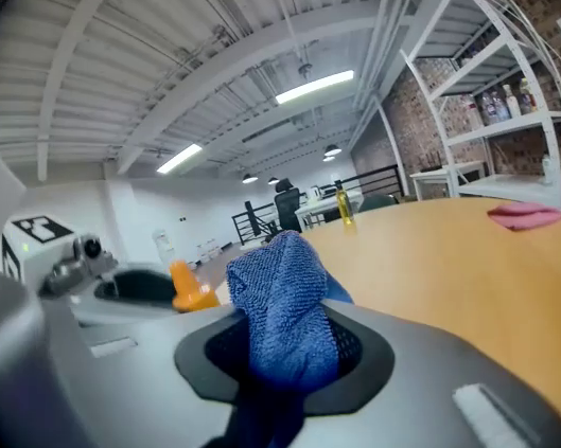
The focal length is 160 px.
**Question:** Let me know the depth of the cloth located at [286, 310]. [mm] A rough figure will do.
**Answer:** Approx. 74 mm.

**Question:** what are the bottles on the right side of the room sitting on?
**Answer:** the bottles are on a white shelf by the brick wall.

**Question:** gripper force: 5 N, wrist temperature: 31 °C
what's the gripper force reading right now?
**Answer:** the gripper force is 5 N.

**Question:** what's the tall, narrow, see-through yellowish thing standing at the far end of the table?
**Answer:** it's a bottle.

**Question:** Between the cloth located at [286, 310] and the spot at [385, 108], what's the distance? [mm] A rough figure will do.
**Answer:** Approx. 4065 mm.

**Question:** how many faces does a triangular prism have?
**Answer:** five faces

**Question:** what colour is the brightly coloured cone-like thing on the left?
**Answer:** orange

